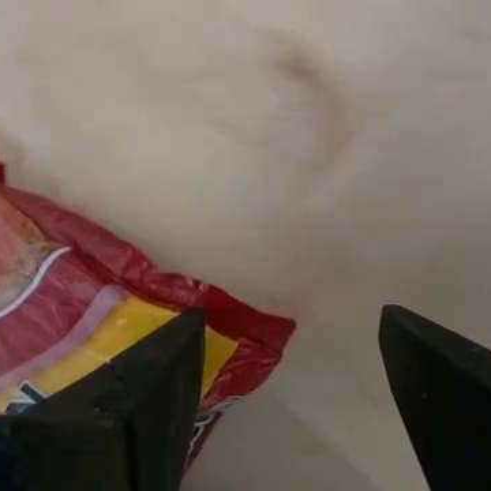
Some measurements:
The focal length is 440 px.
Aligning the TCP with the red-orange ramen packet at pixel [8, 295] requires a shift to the left.
